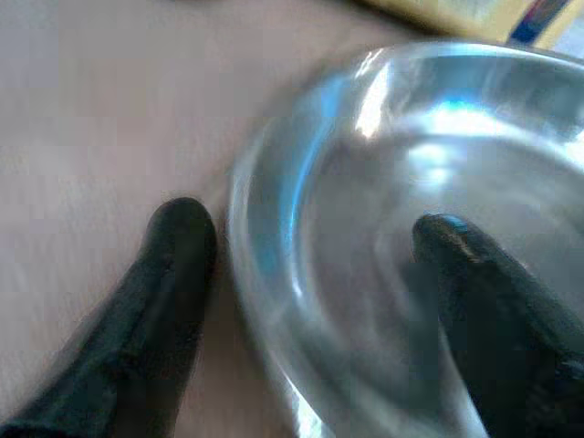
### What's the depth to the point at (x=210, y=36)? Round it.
8 inches

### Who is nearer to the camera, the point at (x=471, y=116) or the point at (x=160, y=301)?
The point at (x=160, y=301)

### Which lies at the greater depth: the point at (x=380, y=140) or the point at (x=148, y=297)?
The point at (x=380, y=140)

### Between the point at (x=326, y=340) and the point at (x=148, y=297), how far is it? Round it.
2 inches

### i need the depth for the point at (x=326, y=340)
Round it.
4 inches

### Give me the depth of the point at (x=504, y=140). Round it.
6 inches

